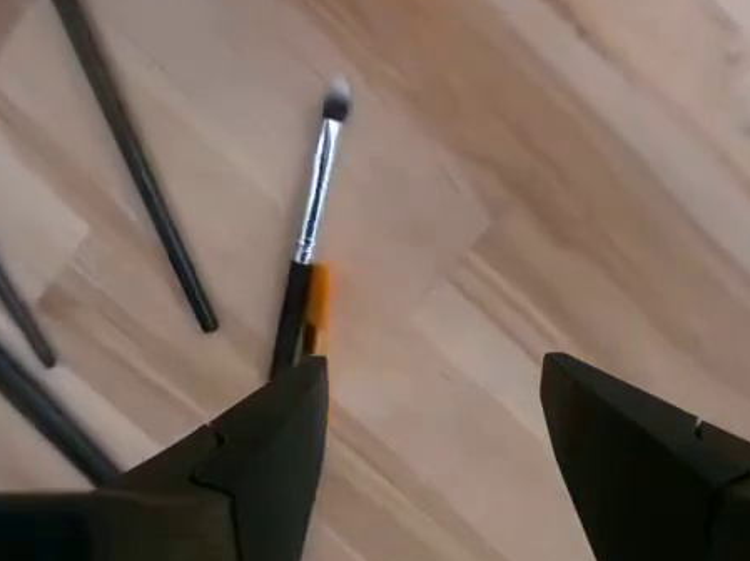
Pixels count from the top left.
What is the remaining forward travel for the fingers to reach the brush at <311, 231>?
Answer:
around 5.5 cm
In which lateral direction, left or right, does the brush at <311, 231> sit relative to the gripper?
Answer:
left
